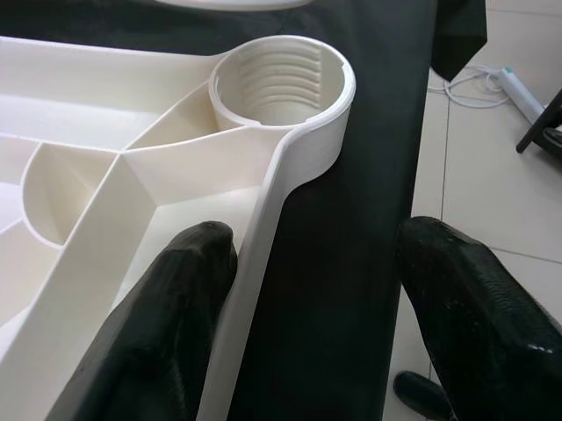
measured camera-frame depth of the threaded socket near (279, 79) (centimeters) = 16.5
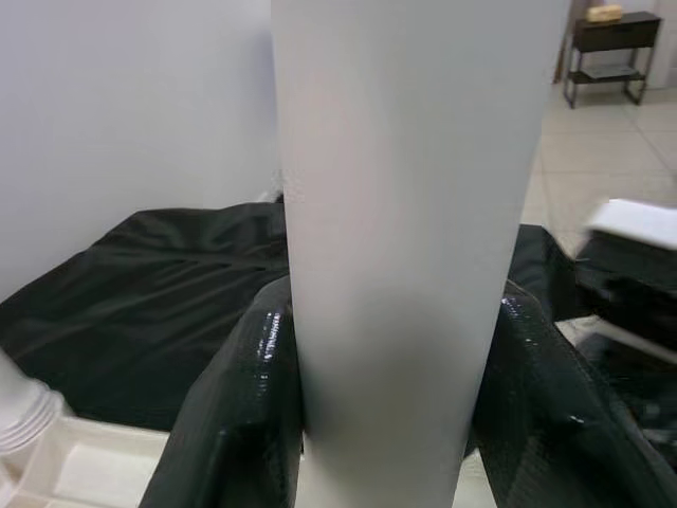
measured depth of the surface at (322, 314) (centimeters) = 6.2
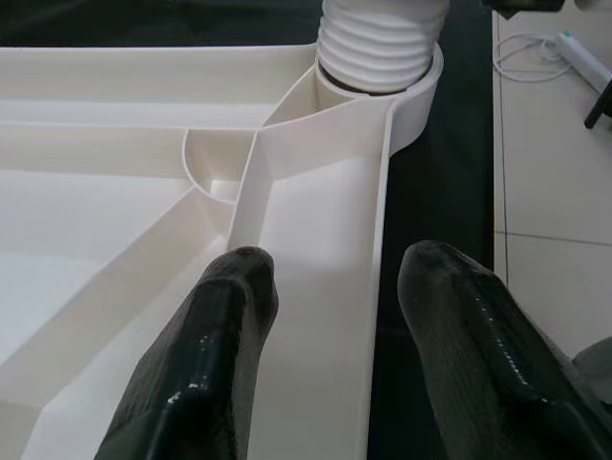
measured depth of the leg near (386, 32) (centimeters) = 19.7
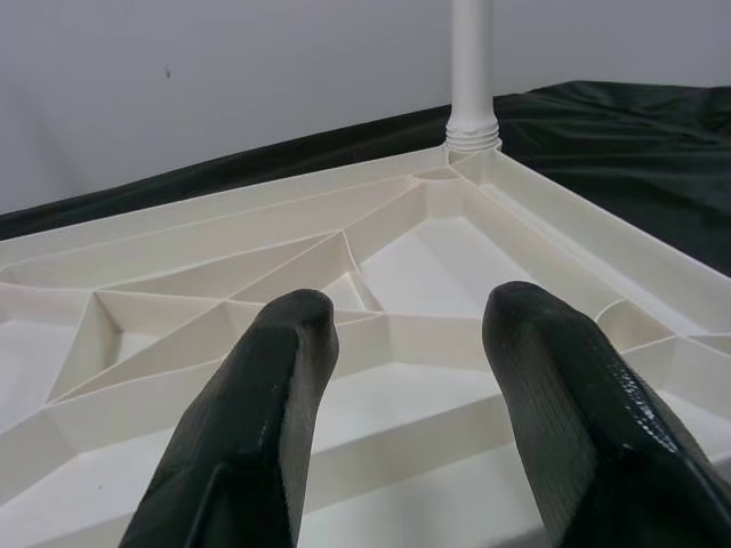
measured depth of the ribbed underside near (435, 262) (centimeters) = 31.7
